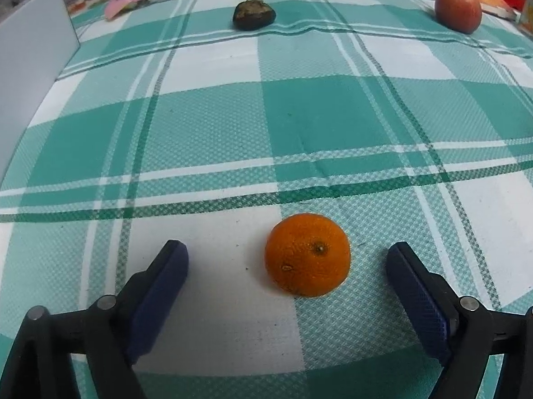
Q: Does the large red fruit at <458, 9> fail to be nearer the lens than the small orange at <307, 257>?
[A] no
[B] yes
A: [B] yes
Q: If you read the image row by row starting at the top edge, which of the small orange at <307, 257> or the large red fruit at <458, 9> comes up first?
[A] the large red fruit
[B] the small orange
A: [A] the large red fruit
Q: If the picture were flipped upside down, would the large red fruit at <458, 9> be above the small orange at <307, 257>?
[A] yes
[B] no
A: [B] no
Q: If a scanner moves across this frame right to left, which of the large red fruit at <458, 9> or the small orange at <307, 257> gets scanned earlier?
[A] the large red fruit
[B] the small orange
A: [A] the large red fruit
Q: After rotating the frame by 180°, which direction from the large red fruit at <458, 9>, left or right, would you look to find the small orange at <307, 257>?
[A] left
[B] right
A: [B] right
